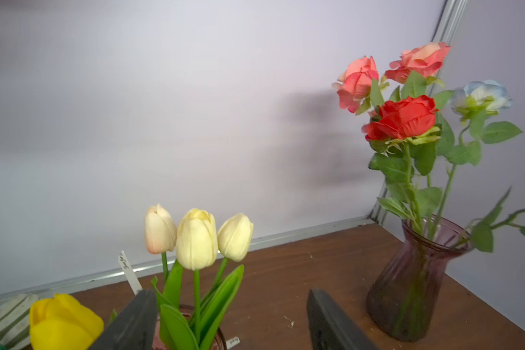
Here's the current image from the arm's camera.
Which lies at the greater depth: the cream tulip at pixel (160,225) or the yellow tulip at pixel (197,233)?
That would be the cream tulip.

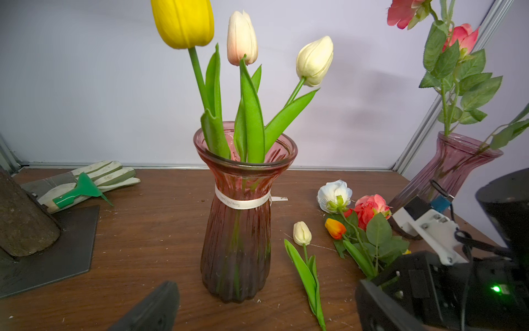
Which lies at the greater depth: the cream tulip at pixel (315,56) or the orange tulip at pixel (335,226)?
That would be the orange tulip.

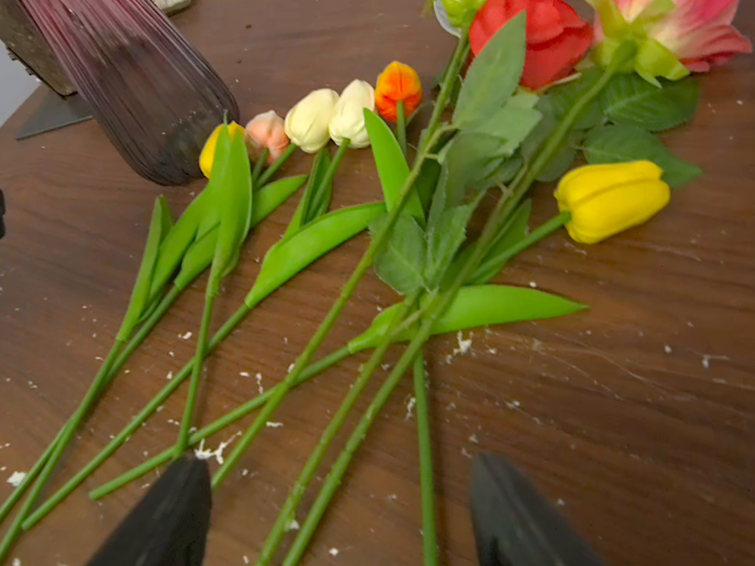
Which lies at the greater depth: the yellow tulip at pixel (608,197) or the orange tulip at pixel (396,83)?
That would be the orange tulip.

